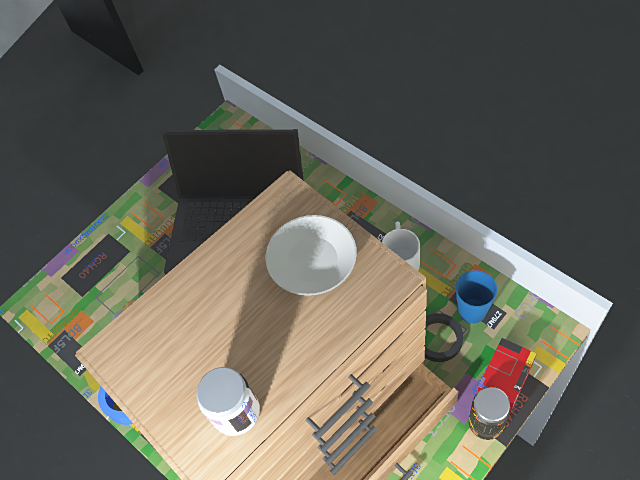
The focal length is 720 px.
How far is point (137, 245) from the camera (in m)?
1.740
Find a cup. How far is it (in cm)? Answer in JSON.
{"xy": [475, 294], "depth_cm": 155.2}
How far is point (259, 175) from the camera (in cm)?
170.7
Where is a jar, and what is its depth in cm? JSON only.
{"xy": [489, 413], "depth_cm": 131.9}
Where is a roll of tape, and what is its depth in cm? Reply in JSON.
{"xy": [457, 332], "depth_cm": 151.3}
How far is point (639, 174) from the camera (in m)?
2.752
